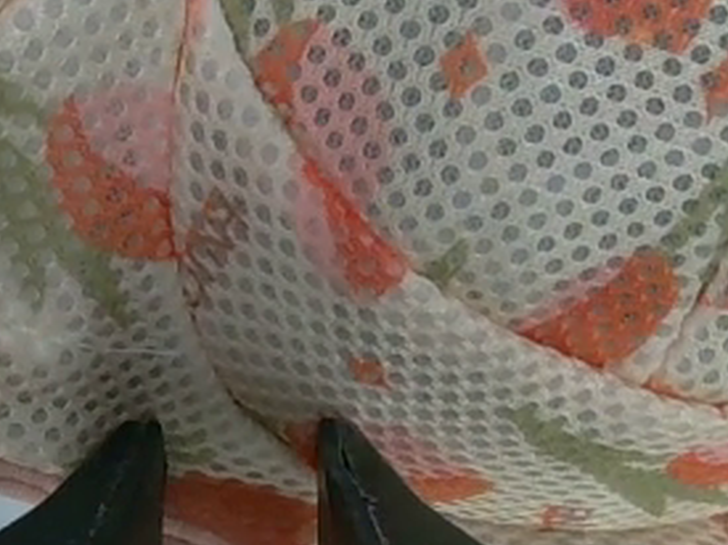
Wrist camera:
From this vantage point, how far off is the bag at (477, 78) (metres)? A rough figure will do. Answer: 0.13
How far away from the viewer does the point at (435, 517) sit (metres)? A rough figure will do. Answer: 0.11
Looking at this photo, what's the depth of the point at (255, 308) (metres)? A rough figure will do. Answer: 0.13
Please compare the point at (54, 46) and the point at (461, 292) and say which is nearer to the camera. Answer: point at (54, 46)
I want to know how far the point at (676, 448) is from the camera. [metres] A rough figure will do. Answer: 0.15
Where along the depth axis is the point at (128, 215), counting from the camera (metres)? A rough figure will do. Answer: 0.13
